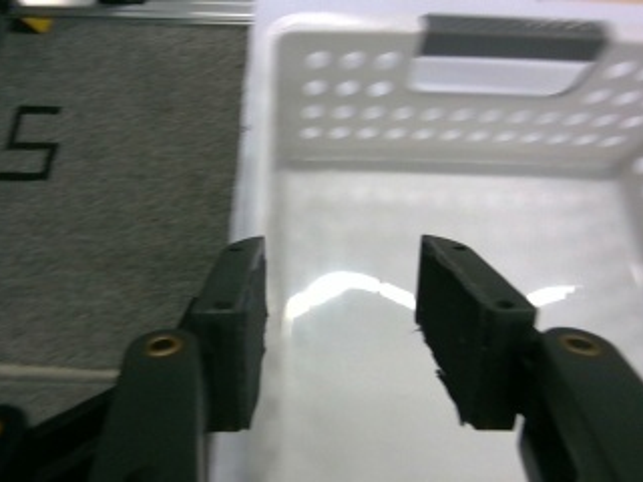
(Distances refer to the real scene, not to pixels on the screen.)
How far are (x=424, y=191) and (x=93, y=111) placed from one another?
1010 mm

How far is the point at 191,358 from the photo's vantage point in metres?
0.07

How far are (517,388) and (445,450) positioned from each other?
0.14 meters

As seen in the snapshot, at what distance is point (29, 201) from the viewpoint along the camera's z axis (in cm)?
91.5

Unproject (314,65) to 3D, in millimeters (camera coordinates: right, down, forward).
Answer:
(-3, -76, 187)

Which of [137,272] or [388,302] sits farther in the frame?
[137,272]

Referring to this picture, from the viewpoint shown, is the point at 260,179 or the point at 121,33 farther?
the point at 121,33

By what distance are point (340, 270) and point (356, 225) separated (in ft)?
0.09

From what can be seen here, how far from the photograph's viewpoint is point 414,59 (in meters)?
0.19

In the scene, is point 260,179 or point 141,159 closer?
point 260,179

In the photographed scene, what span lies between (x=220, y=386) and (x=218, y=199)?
0.91 meters

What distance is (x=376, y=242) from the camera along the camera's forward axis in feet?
0.75

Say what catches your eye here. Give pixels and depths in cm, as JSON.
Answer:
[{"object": "white basket", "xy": [585, 201], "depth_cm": 24.9}]

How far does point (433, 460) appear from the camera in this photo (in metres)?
0.19

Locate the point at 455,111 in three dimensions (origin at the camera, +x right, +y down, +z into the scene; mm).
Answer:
(66, -64, 217)

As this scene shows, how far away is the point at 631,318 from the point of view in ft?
0.74

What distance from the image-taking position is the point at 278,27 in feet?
0.57

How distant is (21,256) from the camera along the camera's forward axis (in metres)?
0.87
